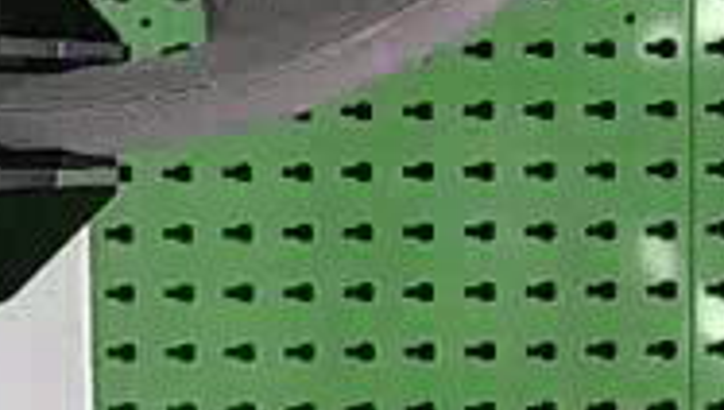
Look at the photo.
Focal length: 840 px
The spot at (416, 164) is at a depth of 687 mm.
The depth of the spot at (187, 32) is 697 mm.
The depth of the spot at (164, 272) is 723 mm.
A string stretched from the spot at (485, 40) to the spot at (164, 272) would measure 327 mm.
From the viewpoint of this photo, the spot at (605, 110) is 672 mm away.
